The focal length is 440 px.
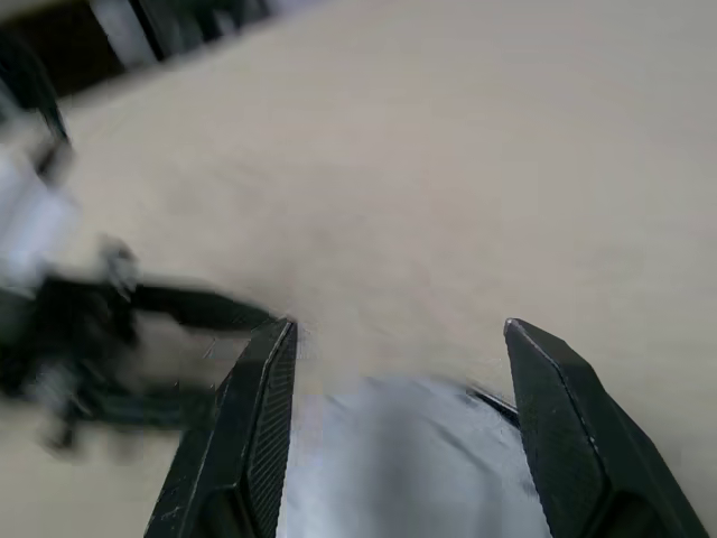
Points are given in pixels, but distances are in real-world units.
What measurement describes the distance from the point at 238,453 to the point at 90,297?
0.147 meters

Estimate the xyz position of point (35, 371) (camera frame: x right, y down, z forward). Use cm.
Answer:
(-12.0, 4.0, 16.4)

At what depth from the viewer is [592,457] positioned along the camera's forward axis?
0.067 metres

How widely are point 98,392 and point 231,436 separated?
12.2cm

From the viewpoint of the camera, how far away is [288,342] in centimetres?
9.6

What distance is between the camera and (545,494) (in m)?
0.080

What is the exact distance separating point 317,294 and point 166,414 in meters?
0.101

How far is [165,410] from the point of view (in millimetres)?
156

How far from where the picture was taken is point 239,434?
0.069m

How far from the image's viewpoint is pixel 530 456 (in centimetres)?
8.8

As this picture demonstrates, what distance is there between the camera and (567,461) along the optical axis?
2.88 inches

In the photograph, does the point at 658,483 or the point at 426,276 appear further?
the point at 426,276

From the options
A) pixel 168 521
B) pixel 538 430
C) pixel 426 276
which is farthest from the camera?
pixel 426 276

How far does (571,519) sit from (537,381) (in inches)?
0.96

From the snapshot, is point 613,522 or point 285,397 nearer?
point 613,522

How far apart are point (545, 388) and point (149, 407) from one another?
0.437 feet

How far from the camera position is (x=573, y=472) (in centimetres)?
7.2

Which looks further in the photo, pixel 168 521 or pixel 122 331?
pixel 122 331

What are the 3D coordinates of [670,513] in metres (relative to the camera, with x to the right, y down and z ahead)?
(0.043, 0.034, 0.059)

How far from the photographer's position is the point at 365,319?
0.216 m

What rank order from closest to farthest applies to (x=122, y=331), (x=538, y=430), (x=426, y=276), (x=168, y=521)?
(x=168, y=521) < (x=538, y=430) < (x=122, y=331) < (x=426, y=276)

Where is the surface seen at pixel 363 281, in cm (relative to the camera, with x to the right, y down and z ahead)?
(0.6, 0.8, 23.6)

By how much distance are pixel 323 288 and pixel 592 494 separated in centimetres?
18.1
